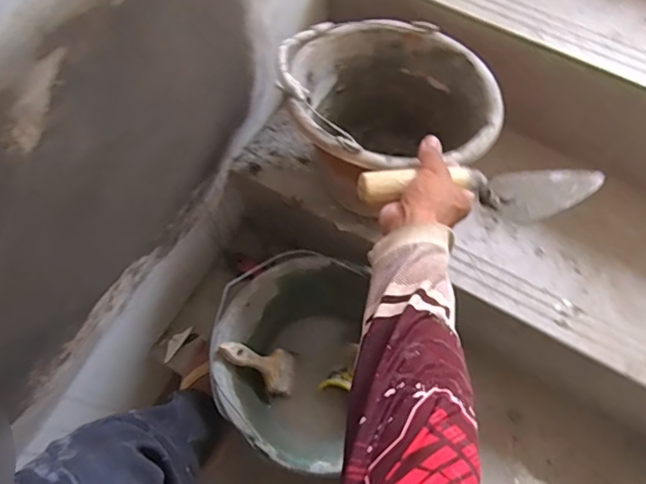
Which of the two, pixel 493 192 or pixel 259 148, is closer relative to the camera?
pixel 493 192

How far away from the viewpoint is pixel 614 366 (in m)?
0.67

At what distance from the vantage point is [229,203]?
0.83 m

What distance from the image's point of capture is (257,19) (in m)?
0.66

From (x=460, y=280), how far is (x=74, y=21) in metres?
0.53

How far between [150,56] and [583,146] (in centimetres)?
57.5

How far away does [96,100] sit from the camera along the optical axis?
1.550 ft

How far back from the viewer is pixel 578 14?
674 millimetres

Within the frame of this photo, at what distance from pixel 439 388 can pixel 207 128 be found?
45.0 centimetres

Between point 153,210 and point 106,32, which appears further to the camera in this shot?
point 153,210

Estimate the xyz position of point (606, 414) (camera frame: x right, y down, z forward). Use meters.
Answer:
(0.445, 0.272, 0.802)

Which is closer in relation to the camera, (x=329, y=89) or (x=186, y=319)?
(x=329, y=89)

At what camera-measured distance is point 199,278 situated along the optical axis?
0.87 meters

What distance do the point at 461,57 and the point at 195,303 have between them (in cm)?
56.1

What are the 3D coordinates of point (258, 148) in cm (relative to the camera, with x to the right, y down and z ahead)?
(-9.9, -14.2, 79.3)

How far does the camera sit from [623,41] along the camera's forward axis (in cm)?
65.4

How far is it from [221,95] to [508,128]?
15.86 inches

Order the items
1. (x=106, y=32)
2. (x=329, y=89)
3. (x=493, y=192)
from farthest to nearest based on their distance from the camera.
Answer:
(x=329, y=89) → (x=493, y=192) → (x=106, y=32)

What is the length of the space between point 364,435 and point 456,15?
0.58 m

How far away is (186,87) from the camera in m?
0.58

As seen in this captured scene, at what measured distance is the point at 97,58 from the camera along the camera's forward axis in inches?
17.74

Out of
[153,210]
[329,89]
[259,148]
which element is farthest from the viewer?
[259,148]

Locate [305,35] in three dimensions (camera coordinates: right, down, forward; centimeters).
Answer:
(-2.3, -26.3, 66.0)
